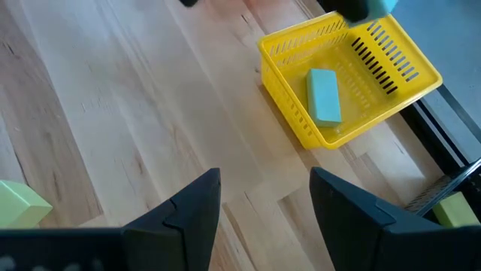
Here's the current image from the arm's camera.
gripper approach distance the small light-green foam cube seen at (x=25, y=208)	1.7 inches.
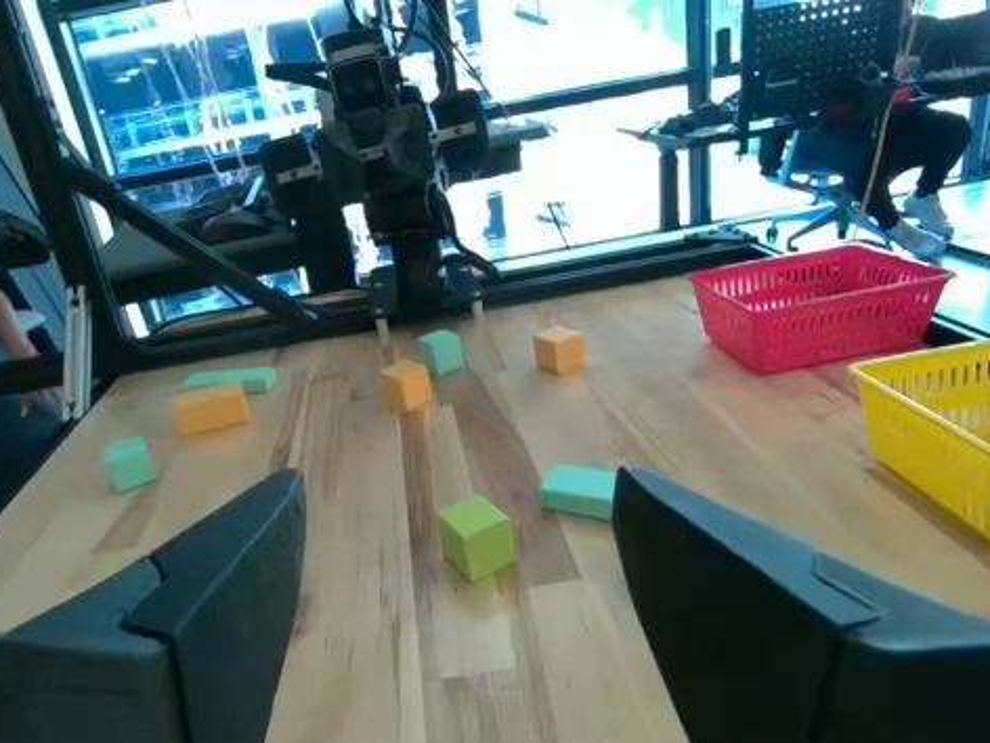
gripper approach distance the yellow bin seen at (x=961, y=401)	10.6 inches.
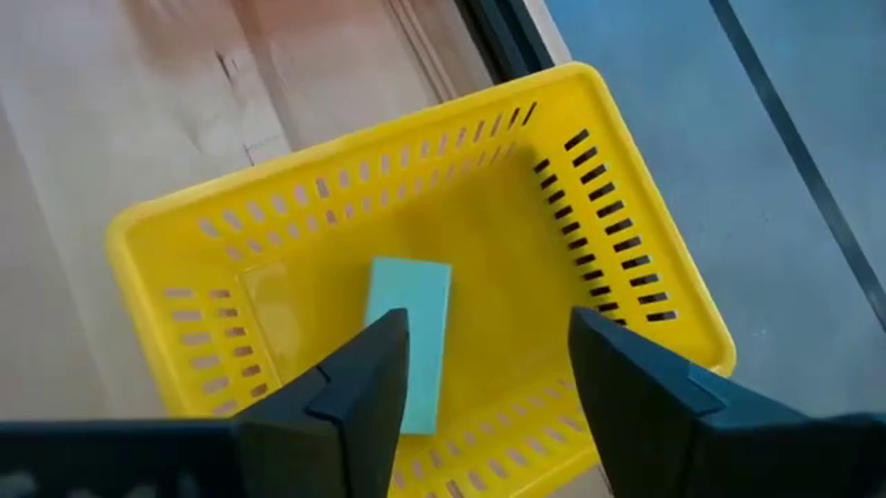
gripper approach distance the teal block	2.1 inches.
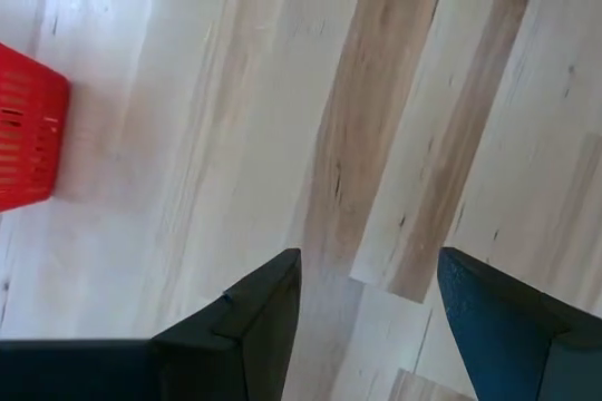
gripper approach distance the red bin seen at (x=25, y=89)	5.3 inches.
